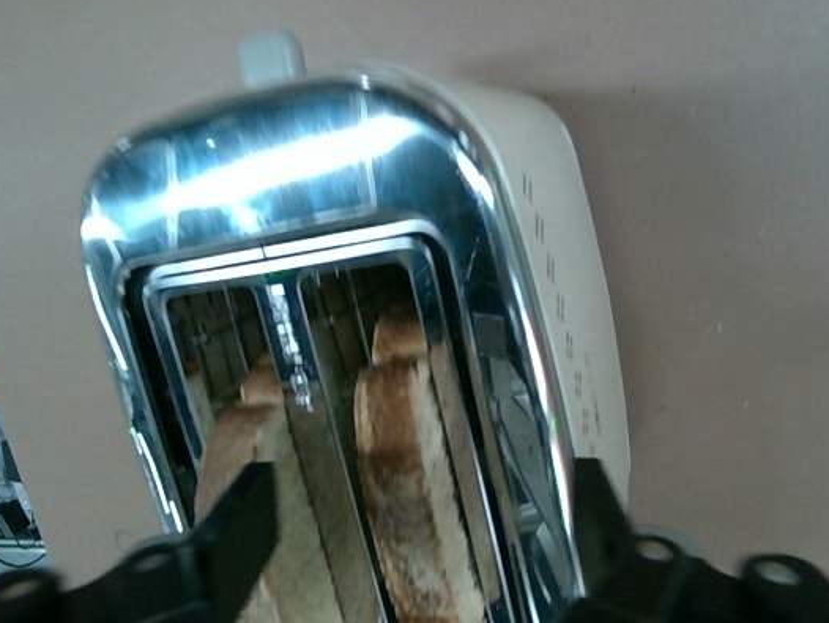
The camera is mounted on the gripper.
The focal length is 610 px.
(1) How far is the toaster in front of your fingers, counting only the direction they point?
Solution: The gripper's remaining advance to be level with the toaster is 0.7 inches.
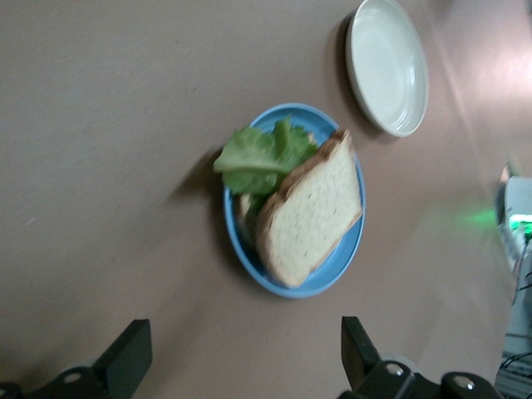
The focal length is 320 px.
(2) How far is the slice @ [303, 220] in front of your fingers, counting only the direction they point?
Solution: The gripper's remaining advance to be level with the slice @ [303, 220] is 5.7 inches.
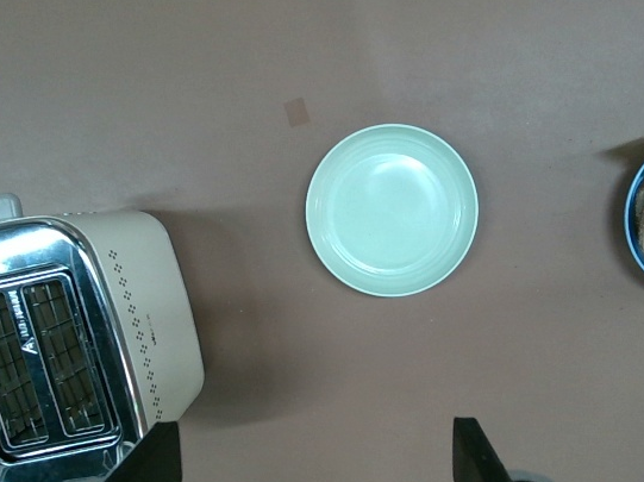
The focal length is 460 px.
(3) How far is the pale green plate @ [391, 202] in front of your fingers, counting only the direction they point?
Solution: The gripper's remaining advance to be level with the pale green plate is 15.5 inches.
